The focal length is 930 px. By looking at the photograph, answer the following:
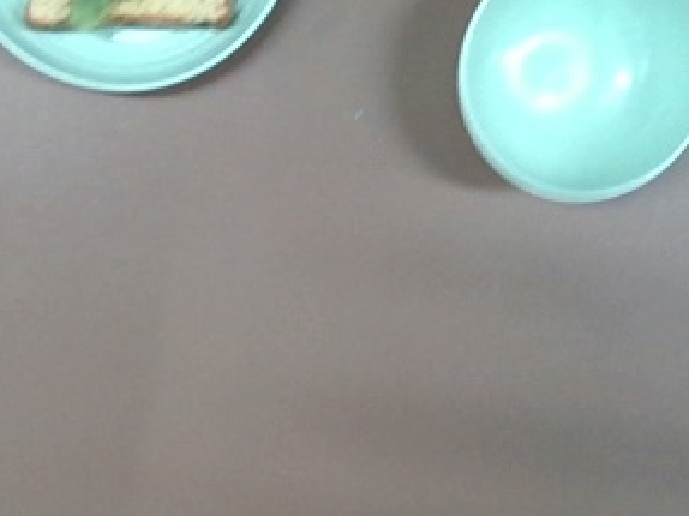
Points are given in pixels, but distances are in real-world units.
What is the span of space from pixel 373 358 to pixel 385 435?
0.164 feet

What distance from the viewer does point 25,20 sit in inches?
20.18

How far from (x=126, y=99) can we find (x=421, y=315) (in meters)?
0.219

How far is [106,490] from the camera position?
56.8cm

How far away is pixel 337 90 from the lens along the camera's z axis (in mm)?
556

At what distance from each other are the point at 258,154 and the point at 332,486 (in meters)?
0.212

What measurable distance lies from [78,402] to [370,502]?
0.641 feet

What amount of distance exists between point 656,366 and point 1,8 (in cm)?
44.4

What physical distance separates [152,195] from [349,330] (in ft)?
0.474

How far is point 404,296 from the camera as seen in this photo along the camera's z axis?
0.575m

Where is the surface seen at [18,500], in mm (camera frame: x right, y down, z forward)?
(-207, 154, 562)

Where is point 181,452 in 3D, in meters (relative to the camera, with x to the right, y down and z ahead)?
(-0.103, 0.122, 0.571)

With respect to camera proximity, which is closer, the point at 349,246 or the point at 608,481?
the point at 349,246

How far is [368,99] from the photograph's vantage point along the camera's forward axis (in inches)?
21.99

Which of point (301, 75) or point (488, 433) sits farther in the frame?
point (488, 433)

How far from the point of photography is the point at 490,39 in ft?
1.737

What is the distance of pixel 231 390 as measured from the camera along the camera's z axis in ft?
1.869

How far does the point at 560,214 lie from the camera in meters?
0.580

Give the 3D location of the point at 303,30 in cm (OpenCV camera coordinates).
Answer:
(-2.5, -13.1, 54.9)

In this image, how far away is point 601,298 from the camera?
589mm

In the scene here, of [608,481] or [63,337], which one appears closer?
[63,337]
